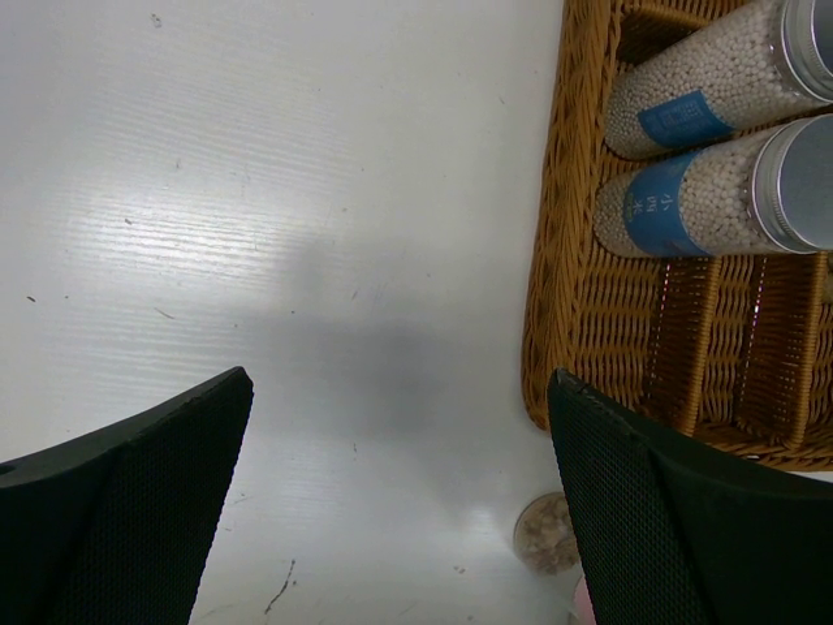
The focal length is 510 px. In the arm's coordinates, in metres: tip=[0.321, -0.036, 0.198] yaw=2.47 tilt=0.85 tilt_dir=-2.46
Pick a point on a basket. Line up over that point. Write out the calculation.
Basket: pixel (681, 345)
Going straight down, the gripper lands at: (339, 327)
Gap right in the image ≈ 0.223 m
Gap up in the image ≈ -0.012 m
Image right, in the arm's axes = (cos(yaw), sin(yaw)) = (cos(2.47), sin(2.47)) = (-0.783, 0.622)
Image up, in the arm's axes = (-sin(yaw), cos(yaw)) = (-0.622, -0.783)
Move = gap right · image right + gap up · image up = 0.223 · (-0.783, 0.622) + (-0.012) · (-0.622, -0.783) = (-0.167, 0.148) m
New position = tip + move = (0.321, -0.036) + (-0.167, 0.148) = (0.154, 0.112) m
Distance to move = √((-0.167)² + 0.148²) = 0.223 m
Lined up before the move (within 0.02 m)? 0.223 ≥ 0.02, so no
